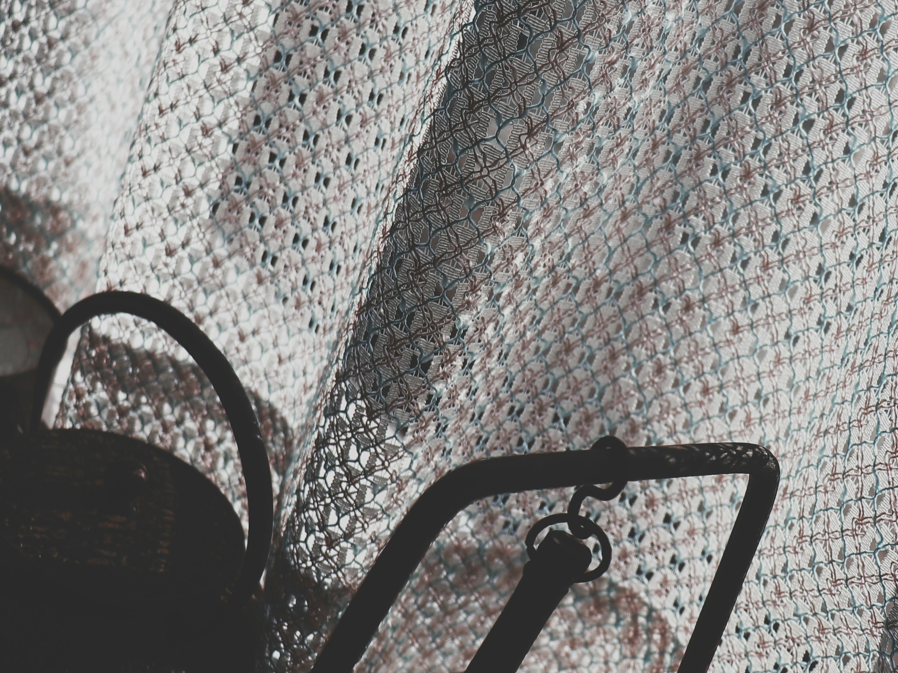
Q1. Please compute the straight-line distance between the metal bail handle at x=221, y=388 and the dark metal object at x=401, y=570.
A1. 205 millimeters.

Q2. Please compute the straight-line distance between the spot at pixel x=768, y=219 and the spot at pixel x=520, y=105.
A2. 104 millimeters.

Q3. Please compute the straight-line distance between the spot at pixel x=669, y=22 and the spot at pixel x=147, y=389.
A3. 350 millimeters.

